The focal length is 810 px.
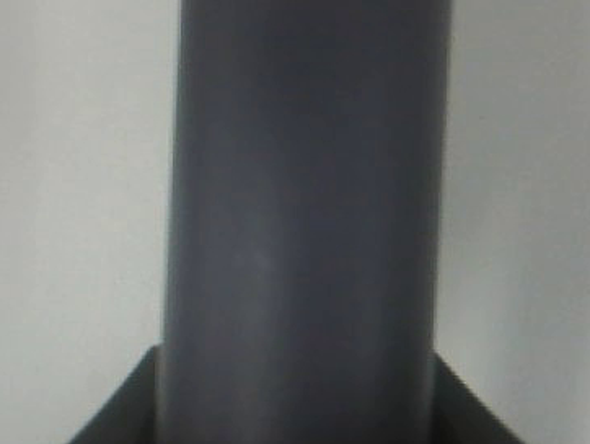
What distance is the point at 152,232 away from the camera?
316 millimetres

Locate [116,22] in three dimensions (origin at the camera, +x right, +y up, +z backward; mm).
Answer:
(-68, 77, -310)

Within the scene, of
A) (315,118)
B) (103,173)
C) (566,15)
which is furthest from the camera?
(103,173)

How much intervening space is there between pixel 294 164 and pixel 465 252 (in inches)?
9.32

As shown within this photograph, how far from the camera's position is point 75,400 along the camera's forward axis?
32.6 centimetres

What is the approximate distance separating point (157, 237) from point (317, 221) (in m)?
0.24

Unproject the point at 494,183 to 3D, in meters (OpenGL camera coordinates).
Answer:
(0.074, 0.014, -0.302)

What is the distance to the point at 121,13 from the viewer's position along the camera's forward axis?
1.014ft

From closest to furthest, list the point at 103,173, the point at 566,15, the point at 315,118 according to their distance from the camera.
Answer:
the point at 315,118 < the point at 566,15 < the point at 103,173

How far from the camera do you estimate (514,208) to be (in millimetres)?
302

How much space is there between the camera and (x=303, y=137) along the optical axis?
0.08m

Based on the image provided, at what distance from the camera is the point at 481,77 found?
299 mm

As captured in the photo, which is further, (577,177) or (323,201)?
(577,177)

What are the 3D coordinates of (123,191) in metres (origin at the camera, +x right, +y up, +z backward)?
(-0.067, 0.012, -0.316)

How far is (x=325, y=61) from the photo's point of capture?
78mm

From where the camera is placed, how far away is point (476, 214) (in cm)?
30.3

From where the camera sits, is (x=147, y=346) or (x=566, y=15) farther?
(x=147, y=346)

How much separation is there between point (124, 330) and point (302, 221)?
256 mm

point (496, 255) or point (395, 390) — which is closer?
point (395, 390)

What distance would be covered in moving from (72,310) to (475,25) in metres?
0.19

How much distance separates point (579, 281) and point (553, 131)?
0.06 m

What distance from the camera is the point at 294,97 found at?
7.8 centimetres
